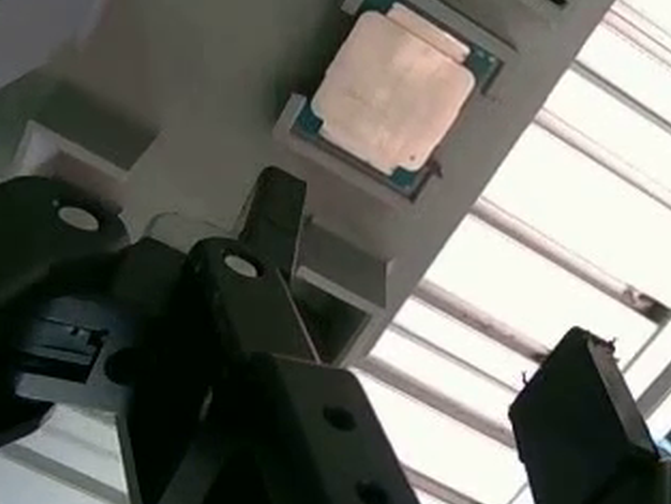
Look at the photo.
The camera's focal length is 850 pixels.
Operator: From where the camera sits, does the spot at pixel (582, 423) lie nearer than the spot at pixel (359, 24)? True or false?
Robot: true
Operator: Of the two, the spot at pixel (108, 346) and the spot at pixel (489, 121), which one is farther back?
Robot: the spot at pixel (489, 121)
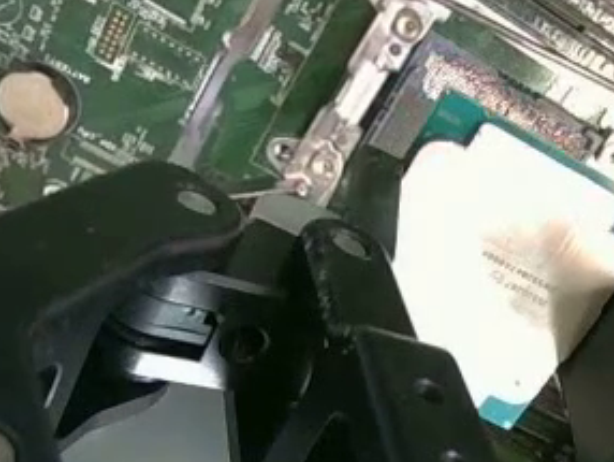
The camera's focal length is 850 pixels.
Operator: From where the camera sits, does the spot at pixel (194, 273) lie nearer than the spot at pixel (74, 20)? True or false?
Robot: true
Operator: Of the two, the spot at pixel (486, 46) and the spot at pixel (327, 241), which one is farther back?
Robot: the spot at pixel (486, 46)
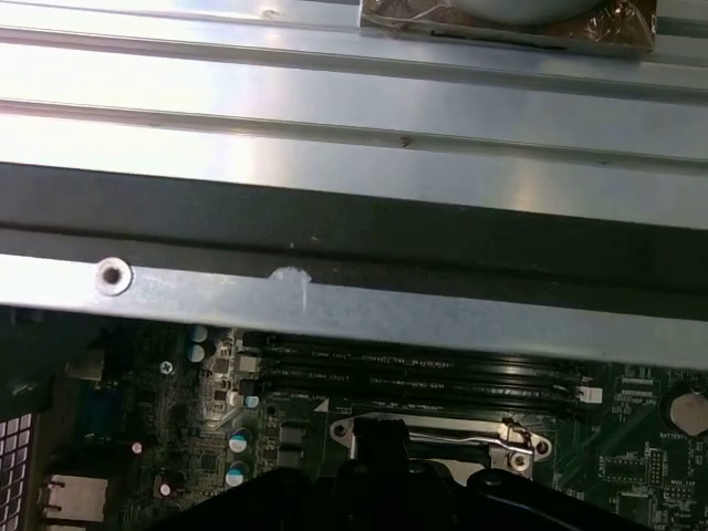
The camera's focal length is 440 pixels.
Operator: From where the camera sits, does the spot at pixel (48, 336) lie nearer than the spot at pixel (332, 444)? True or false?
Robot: true
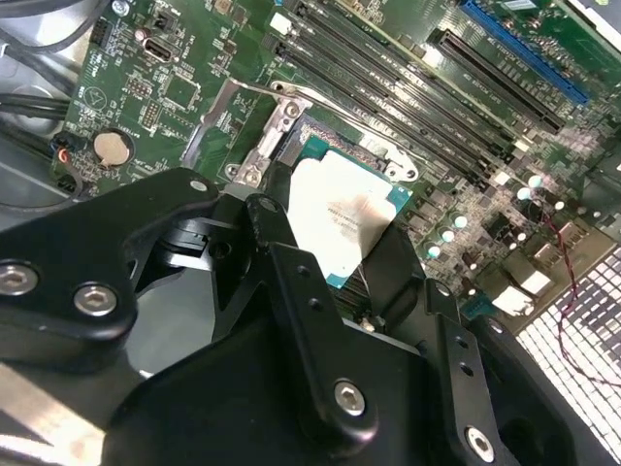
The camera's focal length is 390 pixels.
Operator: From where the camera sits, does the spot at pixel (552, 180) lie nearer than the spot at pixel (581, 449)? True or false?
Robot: false
